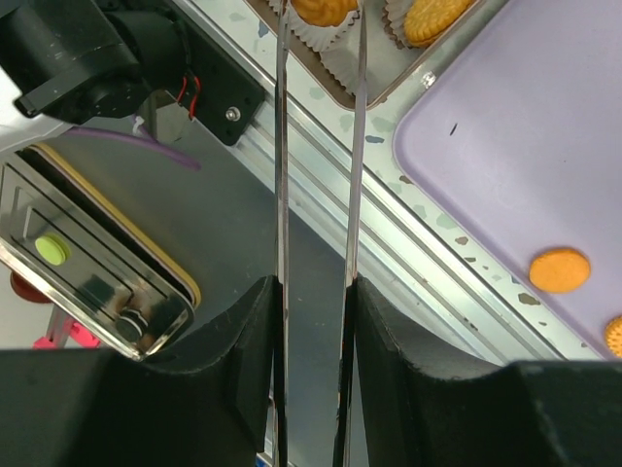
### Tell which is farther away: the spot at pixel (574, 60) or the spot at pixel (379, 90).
The spot at pixel (379, 90).

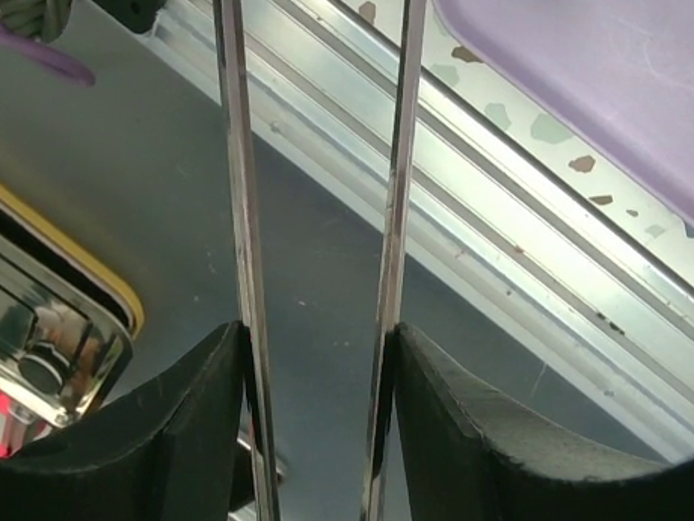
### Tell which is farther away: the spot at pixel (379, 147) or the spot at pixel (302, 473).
The spot at pixel (302, 473).

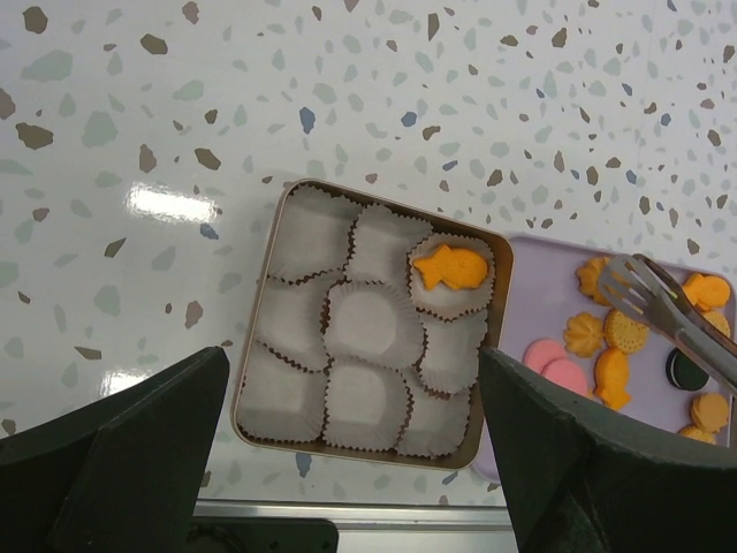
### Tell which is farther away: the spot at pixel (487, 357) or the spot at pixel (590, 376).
The spot at pixel (590, 376).

